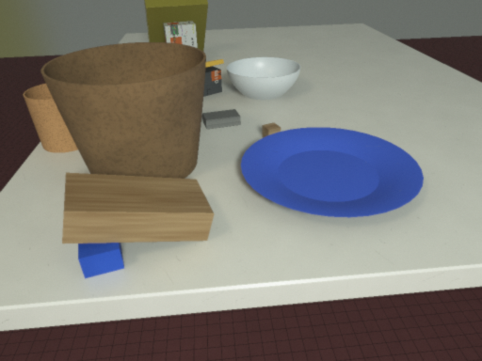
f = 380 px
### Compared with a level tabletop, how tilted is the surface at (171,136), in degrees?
Around 81°

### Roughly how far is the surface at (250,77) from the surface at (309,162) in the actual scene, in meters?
Around 0.234 meters

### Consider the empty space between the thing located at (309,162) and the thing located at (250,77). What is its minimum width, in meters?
Around 0.145 meters

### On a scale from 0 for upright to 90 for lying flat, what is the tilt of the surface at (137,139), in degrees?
Around 9°

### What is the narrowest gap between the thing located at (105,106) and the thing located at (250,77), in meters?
Around 0.172 meters

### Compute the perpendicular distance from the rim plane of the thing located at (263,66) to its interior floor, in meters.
Around 0.046 meters

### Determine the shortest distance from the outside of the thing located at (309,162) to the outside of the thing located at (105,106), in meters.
Around 0.058 meters

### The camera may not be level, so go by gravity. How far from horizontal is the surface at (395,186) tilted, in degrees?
Around 17°

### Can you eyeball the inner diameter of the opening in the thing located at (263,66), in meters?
Around 0.136 meters

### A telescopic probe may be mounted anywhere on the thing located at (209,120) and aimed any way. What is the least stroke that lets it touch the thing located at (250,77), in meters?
Around 0.067 meters

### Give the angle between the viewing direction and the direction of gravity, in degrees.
Around 58°

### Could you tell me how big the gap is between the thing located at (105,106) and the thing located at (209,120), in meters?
Around 0.057 meters

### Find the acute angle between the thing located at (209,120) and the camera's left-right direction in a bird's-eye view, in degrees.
Around 15°

